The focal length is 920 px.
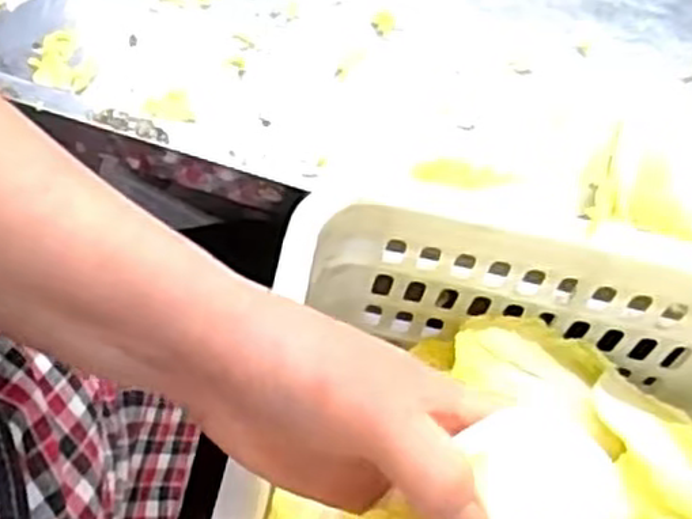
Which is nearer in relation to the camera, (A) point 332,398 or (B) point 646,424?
(A) point 332,398

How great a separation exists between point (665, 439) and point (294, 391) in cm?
34.8

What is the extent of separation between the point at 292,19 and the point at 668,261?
32.1 centimetres

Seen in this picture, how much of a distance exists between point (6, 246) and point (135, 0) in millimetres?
377

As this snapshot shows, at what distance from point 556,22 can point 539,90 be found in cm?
7.0

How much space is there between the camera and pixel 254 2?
2.182 feet

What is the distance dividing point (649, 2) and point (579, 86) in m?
0.113

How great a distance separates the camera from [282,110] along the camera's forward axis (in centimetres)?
62.4

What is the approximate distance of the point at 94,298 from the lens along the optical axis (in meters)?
0.327

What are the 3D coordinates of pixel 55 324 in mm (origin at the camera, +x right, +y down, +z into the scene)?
(-109, 24, 337)

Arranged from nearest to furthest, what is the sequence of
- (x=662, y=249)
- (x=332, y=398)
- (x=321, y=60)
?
1. (x=332, y=398)
2. (x=662, y=249)
3. (x=321, y=60)

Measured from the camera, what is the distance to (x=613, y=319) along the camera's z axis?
54.7cm

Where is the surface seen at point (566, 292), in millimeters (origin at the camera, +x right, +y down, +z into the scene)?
(126, 18, 545)

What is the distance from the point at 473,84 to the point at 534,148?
6.7 cm

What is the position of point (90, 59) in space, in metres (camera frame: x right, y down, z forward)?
(-0.177, -0.139, 0.614)

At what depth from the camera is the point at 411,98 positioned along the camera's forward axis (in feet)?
2.103

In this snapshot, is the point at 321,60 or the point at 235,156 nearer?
the point at 235,156

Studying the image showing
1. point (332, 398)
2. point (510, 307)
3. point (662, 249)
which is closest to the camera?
point (332, 398)

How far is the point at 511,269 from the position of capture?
1.723 feet

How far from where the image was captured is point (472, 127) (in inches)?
25.07

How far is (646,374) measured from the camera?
1.920ft

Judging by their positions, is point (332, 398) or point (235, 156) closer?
point (332, 398)

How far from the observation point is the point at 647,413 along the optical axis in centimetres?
58.0
